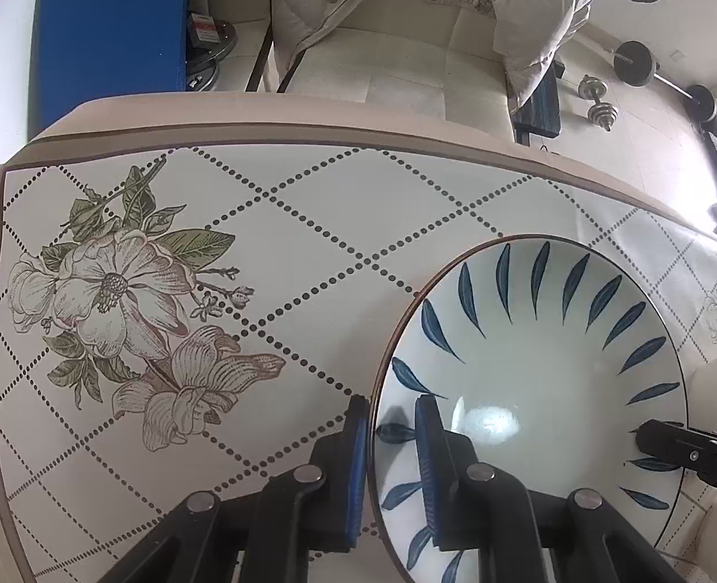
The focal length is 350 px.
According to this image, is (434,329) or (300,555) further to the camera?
(434,329)

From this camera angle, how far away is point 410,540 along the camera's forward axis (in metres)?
0.105

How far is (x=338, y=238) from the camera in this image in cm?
17.2

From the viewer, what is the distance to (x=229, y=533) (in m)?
0.063

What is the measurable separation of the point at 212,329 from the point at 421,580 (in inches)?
5.53

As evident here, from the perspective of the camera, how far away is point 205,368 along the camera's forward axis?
154 millimetres

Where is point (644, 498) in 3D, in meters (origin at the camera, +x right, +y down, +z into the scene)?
(0.150, 0.108, 0.116)

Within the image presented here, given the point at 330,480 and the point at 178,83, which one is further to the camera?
the point at 178,83

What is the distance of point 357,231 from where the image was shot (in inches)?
6.85

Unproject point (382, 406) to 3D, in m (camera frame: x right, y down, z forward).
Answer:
(0.008, 0.040, 0.119)

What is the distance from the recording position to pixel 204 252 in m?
0.164

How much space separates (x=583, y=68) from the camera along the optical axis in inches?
49.03

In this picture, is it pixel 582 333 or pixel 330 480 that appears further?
pixel 582 333

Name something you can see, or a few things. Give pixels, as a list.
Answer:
- blue board (106, 20)

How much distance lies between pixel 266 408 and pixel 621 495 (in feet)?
0.631

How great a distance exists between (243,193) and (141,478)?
0.158m

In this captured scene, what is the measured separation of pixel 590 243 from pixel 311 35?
2.013 feet

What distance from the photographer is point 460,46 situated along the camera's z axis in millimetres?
570
